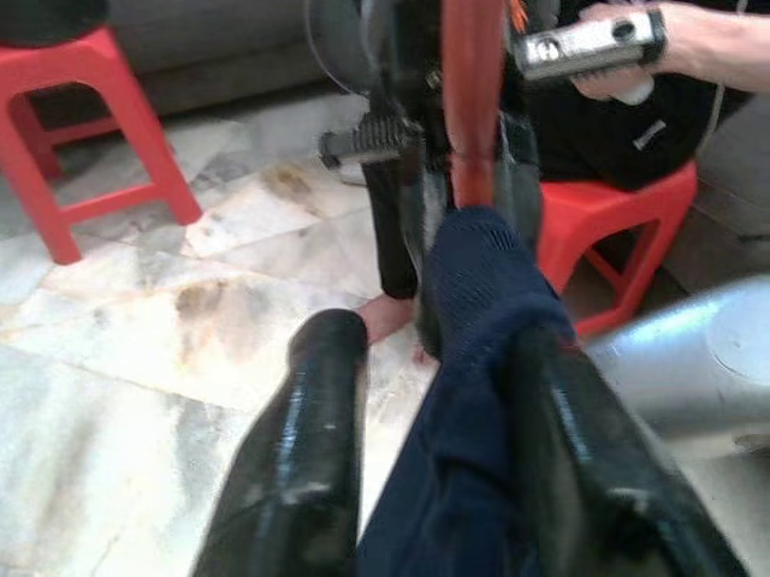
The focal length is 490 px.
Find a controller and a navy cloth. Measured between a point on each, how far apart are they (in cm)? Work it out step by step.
Controller: at (602, 41), depth ≈ 13.7 cm
Navy cloth: at (481, 313), depth ≈ 8.6 cm
Offset in the image plane ≈ 8.7 cm
Depth offset = 13.7 - 8.6 = 5.1 cm
Straight-line distance = sqrt(offset in the image plane^2 + depth offset^2) = sqrt(8.7^2 + 5.1^2) = 10.1 cm
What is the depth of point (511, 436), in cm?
7.7
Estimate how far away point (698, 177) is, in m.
0.72
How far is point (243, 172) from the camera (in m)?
1.23
